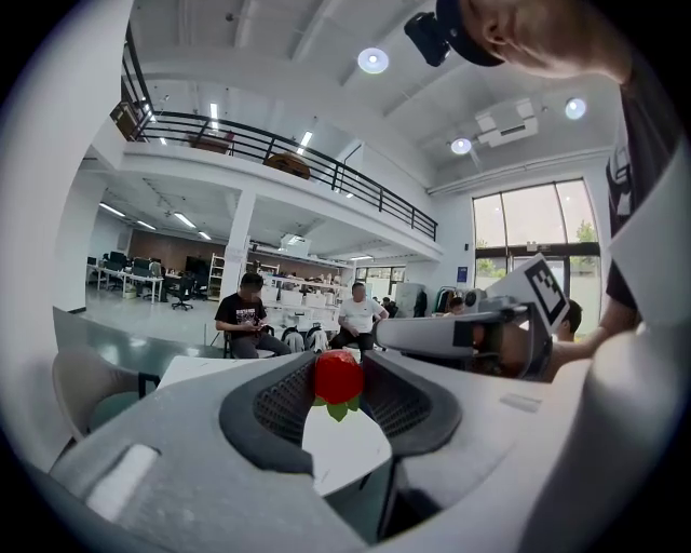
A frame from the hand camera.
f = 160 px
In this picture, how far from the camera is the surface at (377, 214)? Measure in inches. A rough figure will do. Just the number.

129

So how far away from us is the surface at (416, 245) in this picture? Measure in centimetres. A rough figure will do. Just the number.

411

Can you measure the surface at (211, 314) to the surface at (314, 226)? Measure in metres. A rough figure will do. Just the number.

3.61

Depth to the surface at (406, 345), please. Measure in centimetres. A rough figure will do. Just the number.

12

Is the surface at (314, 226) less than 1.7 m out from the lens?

no

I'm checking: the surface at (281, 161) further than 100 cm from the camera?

yes

